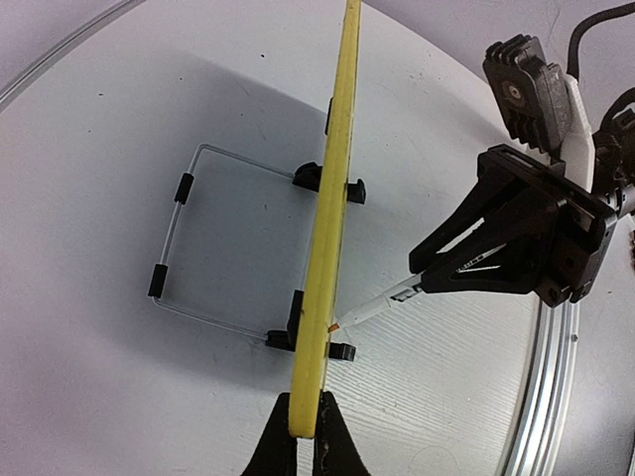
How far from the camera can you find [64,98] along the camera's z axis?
292 millimetres

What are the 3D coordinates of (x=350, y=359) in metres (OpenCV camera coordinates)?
(0.034, 0.104, 0.262)

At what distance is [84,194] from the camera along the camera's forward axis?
0.27m

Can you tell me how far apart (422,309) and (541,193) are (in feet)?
0.65

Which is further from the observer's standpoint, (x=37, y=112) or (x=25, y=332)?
(x=37, y=112)

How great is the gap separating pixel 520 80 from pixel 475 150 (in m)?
0.37

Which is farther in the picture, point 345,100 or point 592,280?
point 592,280

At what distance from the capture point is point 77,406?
20.0 centimetres

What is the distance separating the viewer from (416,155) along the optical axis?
405 mm

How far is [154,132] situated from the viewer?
30.9 cm

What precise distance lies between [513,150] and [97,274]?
1.083 ft

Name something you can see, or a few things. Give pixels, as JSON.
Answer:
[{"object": "wire stand", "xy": [185, 188]}]

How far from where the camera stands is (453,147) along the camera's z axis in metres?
0.44

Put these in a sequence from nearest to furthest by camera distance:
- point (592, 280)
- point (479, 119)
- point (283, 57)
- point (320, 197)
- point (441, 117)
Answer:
1. point (320, 197)
2. point (592, 280)
3. point (283, 57)
4. point (441, 117)
5. point (479, 119)

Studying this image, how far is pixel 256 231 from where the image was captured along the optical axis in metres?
0.30

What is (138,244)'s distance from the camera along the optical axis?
10.47 inches

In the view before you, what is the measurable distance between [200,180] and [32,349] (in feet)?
0.72

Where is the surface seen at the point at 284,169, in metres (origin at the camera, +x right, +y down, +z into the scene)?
(-0.025, -0.064, 0.338)
